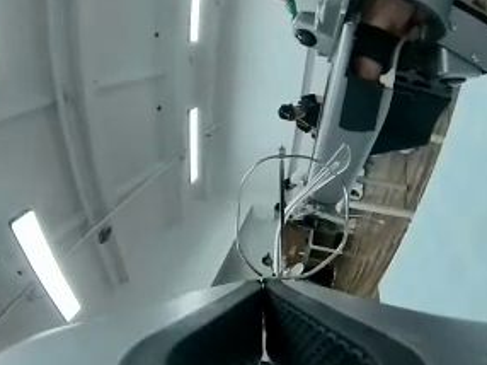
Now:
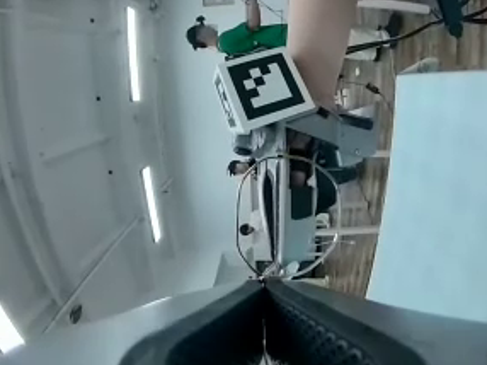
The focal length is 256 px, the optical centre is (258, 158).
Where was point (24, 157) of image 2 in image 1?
[78, 82]
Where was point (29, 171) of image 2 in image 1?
[82, 95]
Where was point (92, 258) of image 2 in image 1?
[130, 186]
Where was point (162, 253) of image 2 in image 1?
[195, 194]
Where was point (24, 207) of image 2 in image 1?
[73, 128]
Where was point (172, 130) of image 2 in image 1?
[225, 76]
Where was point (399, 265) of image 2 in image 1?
[427, 250]
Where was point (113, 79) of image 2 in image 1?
[173, 17]
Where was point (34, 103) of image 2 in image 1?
[94, 31]
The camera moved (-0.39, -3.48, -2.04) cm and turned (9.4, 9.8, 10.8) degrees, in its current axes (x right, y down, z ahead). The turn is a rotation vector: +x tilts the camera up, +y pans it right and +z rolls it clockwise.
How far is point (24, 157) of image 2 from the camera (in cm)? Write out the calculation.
Same point in image 1: (78, 82)
Lens distortion: too large to triangulate
Depth by eye ≈ 216.9 cm
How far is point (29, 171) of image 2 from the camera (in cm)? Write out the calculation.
Same point in image 1: (82, 95)
Lens distortion: too large to triangulate
Depth by eye ≈ 220.9 cm
